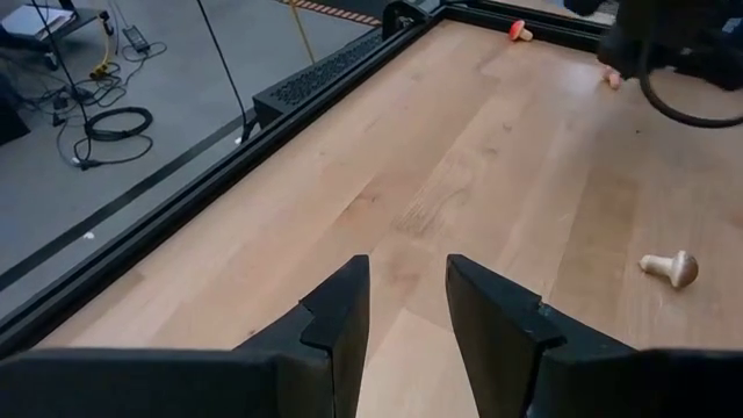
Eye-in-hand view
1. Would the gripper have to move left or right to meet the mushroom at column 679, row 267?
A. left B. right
B.
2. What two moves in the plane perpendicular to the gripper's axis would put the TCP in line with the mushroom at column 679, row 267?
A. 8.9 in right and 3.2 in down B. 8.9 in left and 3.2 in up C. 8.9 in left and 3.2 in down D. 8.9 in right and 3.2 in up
A.
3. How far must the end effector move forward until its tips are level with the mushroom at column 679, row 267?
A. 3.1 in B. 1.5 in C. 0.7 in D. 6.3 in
D.
